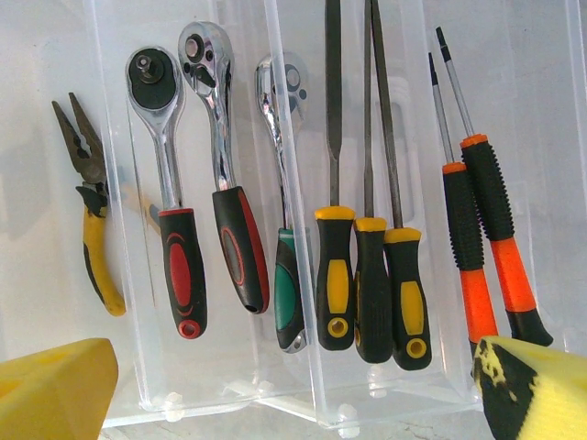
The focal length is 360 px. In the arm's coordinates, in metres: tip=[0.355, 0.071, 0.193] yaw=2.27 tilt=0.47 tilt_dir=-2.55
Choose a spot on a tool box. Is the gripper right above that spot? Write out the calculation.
Tool box: pixel (518, 57)
Where the gripper would land: (284, 294)
Offset right in the picture: about 0.183 m
Offset up in the picture: about 0.160 m
Picture right, in the arm's axes = (cos(yaw), sin(yaw)) = (cos(2.27), sin(2.27)) = (-0.644, 0.765)
Picture up, in the arm's axes = (-sin(yaw), cos(yaw)) = (-0.765, -0.644)
Move = offset right * picture right + offset up * picture up = 0.183 * (-0.644, 0.765) + 0.160 * (-0.765, -0.644) = (-0.240, 0.037) m
Target = tip + move = (0.355, 0.071) + (-0.240, 0.037) = (0.115, 0.108) m
Distance to move = sqrt((-0.240)^2 + 0.037^2) = 0.243 m
Lined up (within 0.02 m)? 0.243 >= 0.02, so no
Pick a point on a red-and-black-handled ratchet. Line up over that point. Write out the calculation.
Red-and-black-handled ratchet: pixel (153, 77)
Where the gripper would land: (284, 294)
Offset right in the picture: about -0.064 m
Offset up in the picture: about 0.109 m
Picture right, in the arm's axes = (cos(yaw), sin(yaw)) = (cos(2.27), sin(2.27)) = (-0.644, 0.765)
Picture up, in the arm's axes = (-sin(yaw), cos(yaw)) = (-0.765, -0.644)
Move = offset right * picture right + offset up * picture up = -0.064 * (-0.644, 0.765) + 0.109 * (-0.765, -0.644) = (-0.042, -0.119) m
Target = tip + move = (0.355, 0.071) + (-0.042, -0.119) = (0.313, -0.048) m
Distance to move = sqrt((-0.042)^2 + (-0.119)^2) = 0.126 m
Lined up before moving (within 0.02 m)? 0.126 >= 0.02, so no
